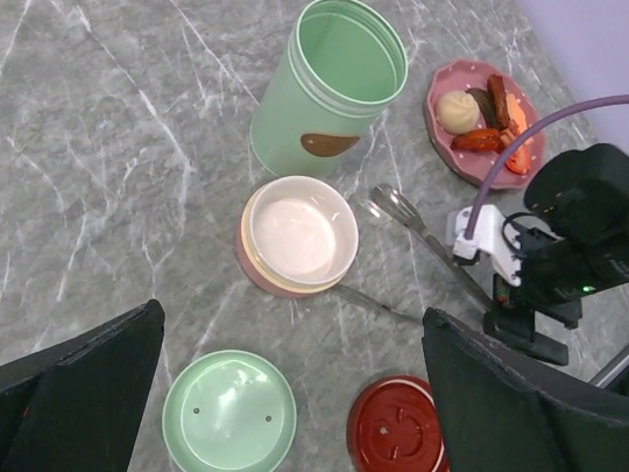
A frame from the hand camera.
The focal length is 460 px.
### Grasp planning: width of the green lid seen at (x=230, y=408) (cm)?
Approx. 11.4 cm

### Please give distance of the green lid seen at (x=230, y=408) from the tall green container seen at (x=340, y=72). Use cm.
Approx. 34.1 cm

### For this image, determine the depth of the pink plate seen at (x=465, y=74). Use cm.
Approx. 63.4 cm

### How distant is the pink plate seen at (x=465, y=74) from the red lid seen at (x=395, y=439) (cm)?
Approx. 49.4 cm

